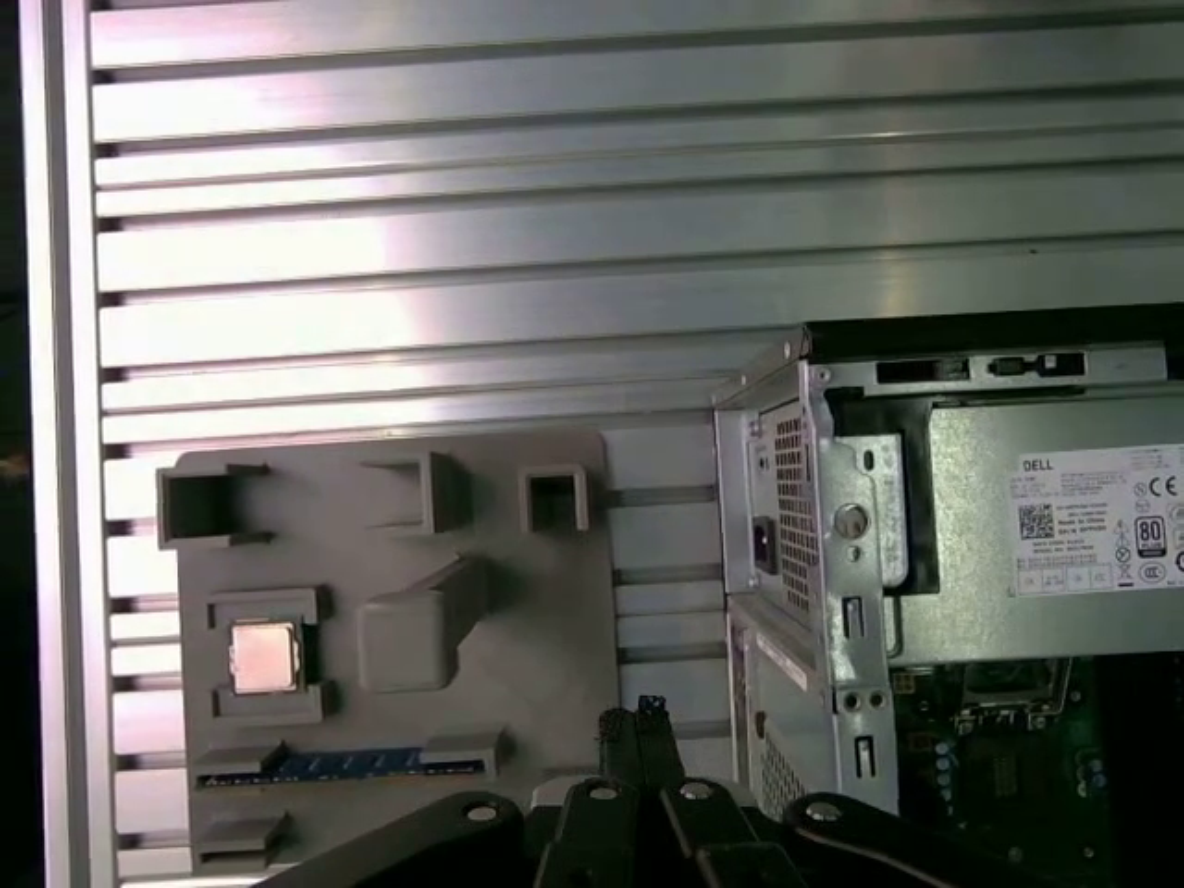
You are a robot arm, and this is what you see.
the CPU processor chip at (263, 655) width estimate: 3.3 centimetres
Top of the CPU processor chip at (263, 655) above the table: 1.8 centimetres
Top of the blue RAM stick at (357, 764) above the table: 3.0 centimetres
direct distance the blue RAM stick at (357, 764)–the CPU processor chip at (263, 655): 7.0 centimetres
